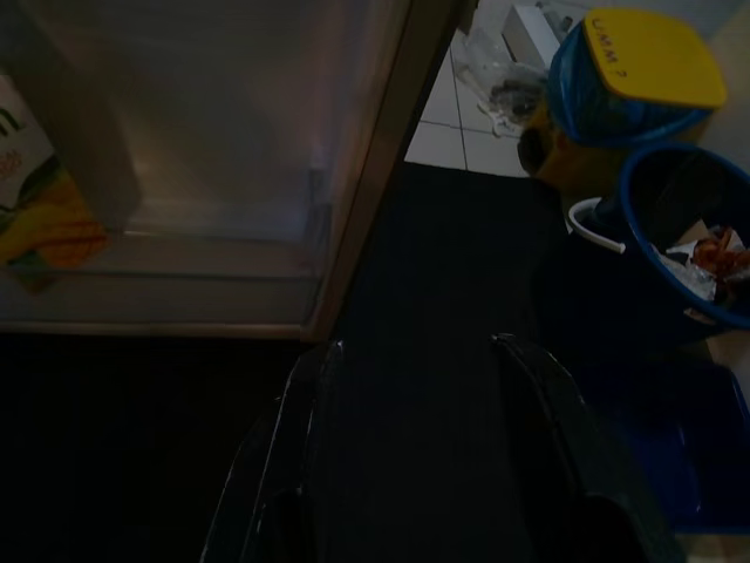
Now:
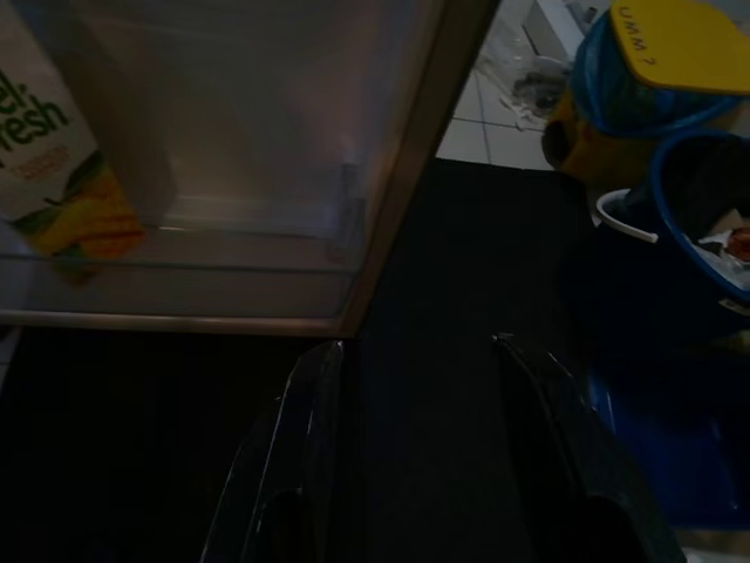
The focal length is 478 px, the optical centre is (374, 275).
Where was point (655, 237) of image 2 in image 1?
[623, 247]
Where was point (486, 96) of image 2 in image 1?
[464, 102]
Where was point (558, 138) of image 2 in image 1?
[533, 146]
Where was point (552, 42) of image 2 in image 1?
[529, 50]
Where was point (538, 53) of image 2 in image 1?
[515, 60]
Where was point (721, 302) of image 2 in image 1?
[685, 311]
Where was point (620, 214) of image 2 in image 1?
[591, 222]
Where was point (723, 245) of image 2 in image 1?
[689, 256]
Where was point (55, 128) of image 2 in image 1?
[6, 134]
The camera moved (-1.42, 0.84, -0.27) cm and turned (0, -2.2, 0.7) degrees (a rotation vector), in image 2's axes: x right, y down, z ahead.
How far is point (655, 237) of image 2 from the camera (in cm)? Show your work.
In image 1: (623, 247)
Lens distortion: small
Corrected for the turn = (623, 247) rotated by (0, 2.2, -0.7) degrees = (646, 243)
Parallax in x = 646 - 655 = -9 px, too small to triangulate
Depth ≈ 67.4 cm
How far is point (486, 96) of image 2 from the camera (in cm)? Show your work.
In image 1: (464, 102)
Lens distortion: small
Corrected for the turn = (464, 102) rotated by (0, 2.2, -0.7) degrees = (481, 99)
Parallax in x = 481 - 486 = -5 px, too small to triangulate
Depth ≈ 118.0 cm
